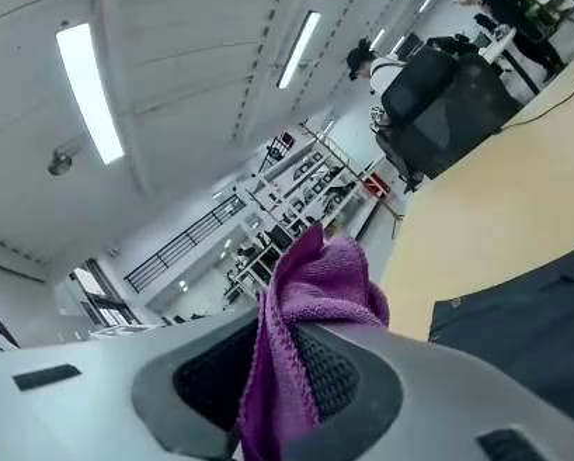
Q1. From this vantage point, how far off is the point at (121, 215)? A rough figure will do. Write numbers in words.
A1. Nine feet

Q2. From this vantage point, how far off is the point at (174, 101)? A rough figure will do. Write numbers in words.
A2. Six feet

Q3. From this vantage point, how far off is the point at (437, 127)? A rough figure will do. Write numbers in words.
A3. Two feet

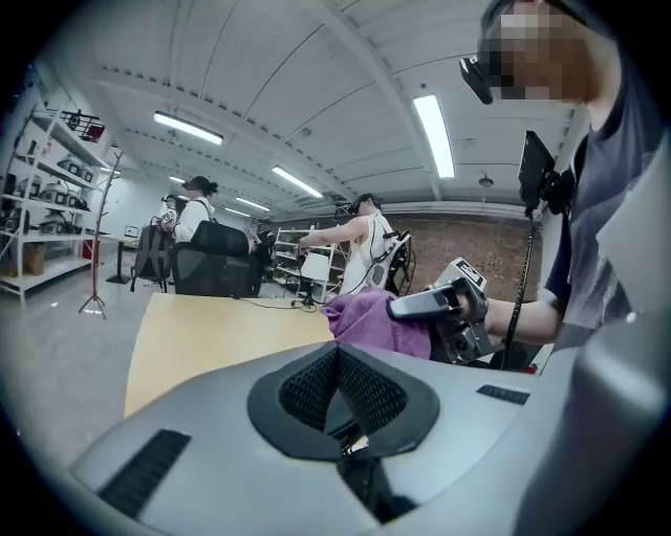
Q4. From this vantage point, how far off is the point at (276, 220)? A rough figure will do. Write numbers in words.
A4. Seventeen feet

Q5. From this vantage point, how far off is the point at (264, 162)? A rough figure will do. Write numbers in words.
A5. Ten feet

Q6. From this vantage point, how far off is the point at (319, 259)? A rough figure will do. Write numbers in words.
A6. Four feet

